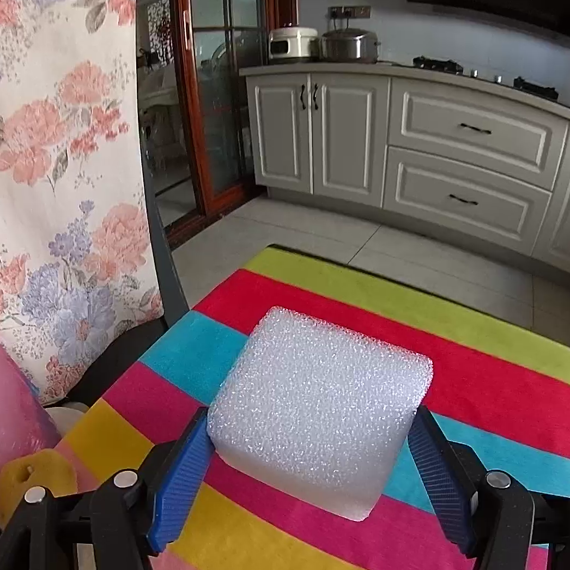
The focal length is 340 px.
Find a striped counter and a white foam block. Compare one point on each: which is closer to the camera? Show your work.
Striped counter: at (556, 405), depth ≈ 19.5 cm
White foam block: at (319, 411), depth ≈ 11.0 cm
Compare the depths: 11.0 < 19.5
Closer to the camera: white foam block
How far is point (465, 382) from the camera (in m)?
0.22
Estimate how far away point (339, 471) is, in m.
0.10
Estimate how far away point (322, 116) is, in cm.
133.2
